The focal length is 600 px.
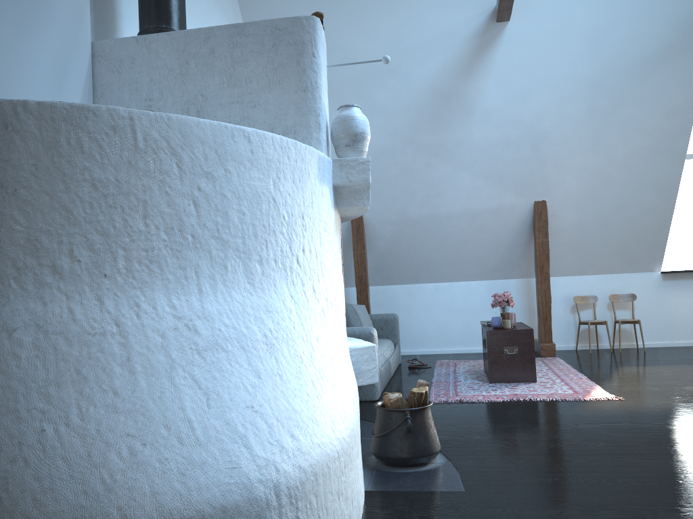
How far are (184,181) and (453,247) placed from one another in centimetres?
595

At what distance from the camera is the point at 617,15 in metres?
5.77

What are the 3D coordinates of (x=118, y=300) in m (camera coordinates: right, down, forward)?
(-0.71, 0.13, 1.88)

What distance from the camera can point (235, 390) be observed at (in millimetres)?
1887

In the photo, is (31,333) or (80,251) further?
(80,251)

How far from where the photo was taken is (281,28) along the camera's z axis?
295 cm

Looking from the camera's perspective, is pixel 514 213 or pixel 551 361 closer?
pixel 551 361

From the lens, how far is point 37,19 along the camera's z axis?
2695 millimetres

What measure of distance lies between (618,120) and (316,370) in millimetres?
5475

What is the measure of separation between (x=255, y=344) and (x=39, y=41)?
1.78 m

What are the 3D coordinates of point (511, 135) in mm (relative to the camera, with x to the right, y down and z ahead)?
(1833, -1375, 6647)

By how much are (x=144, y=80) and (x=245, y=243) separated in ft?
4.47

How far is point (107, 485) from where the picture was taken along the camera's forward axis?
1547mm

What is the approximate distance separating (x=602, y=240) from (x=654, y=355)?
1.49 meters

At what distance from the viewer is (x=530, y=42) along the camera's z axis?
6.01 meters

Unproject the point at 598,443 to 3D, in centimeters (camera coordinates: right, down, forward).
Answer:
(144, 105, 342)

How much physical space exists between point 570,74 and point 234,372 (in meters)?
5.49

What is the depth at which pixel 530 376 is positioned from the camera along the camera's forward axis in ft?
18.0

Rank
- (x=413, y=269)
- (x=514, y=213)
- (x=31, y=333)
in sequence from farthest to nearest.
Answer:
(x=413, y=269) > (x=514, y=213) > (x=31, y=333)

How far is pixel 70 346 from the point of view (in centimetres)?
175

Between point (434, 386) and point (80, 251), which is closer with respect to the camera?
point (80, 251)

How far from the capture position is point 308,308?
2.43 meters

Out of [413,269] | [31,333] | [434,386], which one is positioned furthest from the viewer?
[413,269]
